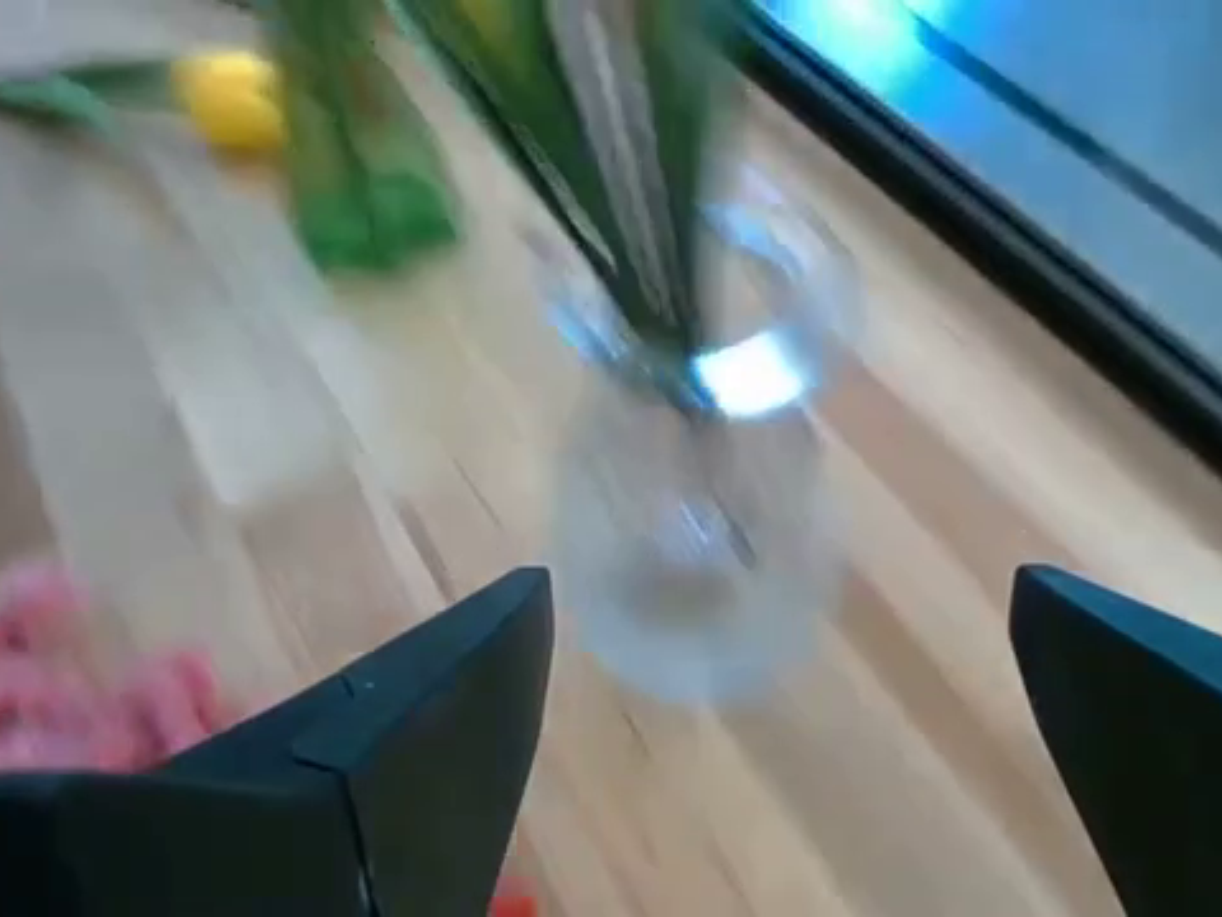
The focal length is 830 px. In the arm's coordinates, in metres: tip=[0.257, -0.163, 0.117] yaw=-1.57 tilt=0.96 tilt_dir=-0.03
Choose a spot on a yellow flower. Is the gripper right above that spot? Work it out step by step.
Yellow flower: at (227, 87)
Going straight down, the gripper lands at: (737, 811)
Gap right in the image ≈ -0.204 m
Gap up in the image ≈ 0.262 m
Image right, in the arm's axes = (cos(yaw), sin(yaw)) = (cos(-1.57), sin(-1.57)) = (0.001, -1.000)
Image up, in the arm's axes = (-sin(yaw), cos(yaw)) = (1.000, 0.001)
Move = gap right × image right + gap up × image up = -0.204 × (0.001, -1.000) + 0.262 × (1.000, 0.001) = (0.262, 0.204) m
New position = tip + move = (0.257, -0.163) + (0.262, 0.204) = (0.519, 0.041) m
Distance to move = √(0.262² + 0.204²) = 0.332 m
Lined up (within 0.02 m)? 0.332 ≥ 0.02, so no
